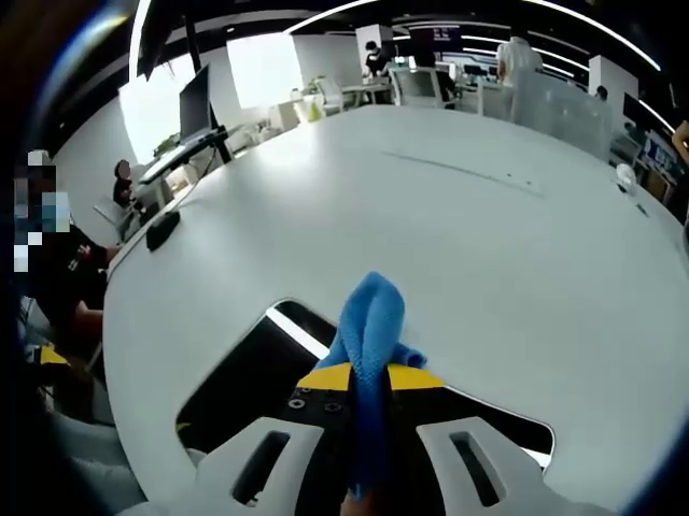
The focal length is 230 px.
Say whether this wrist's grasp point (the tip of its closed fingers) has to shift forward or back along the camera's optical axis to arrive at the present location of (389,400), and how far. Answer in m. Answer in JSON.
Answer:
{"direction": "back", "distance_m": 0.050}

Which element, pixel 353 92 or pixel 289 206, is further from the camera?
pixel 353 92

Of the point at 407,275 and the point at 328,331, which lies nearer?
the point at 328,331

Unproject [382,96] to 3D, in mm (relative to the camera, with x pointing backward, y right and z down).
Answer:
(-3183, 422, -2938)

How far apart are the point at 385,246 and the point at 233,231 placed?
20.0 cm

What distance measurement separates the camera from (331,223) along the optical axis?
0.790 ft

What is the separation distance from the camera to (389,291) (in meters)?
0.13

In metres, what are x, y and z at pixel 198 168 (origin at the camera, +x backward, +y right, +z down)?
(-0.776, -0.726, -0.433)

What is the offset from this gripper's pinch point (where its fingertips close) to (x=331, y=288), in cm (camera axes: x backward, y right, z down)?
(-5.2, -3.3, -3.5)

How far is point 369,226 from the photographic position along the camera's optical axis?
22.8 centimetres

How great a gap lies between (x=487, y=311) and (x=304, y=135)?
0.64m

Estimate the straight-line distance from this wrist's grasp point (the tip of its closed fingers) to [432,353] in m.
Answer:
0.04

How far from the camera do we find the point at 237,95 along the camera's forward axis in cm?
310.6

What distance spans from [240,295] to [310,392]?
5.68 inches

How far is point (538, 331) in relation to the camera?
12.3 centimetres

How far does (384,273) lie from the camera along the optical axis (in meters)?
0.18

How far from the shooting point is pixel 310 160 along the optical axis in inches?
15.54

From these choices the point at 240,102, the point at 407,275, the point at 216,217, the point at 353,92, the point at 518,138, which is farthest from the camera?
the point at 240,102

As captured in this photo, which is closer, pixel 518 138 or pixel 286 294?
pixel 286 294

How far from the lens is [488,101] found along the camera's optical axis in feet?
3.57

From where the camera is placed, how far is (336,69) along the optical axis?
392.6 cm

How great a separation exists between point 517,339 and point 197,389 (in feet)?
0.78

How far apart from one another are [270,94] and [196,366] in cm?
522.7

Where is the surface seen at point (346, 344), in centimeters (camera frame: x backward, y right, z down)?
(-11.7, -0.7, 4.4)

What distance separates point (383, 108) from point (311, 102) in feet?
10.12

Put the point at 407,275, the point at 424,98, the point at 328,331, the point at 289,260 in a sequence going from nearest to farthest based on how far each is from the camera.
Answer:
the point at 328,331 → the point at 407,275 → the point at 289,260 → the point at 424,98

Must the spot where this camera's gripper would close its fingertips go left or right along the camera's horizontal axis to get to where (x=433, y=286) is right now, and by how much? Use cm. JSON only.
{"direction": "right", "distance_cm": 4.6}
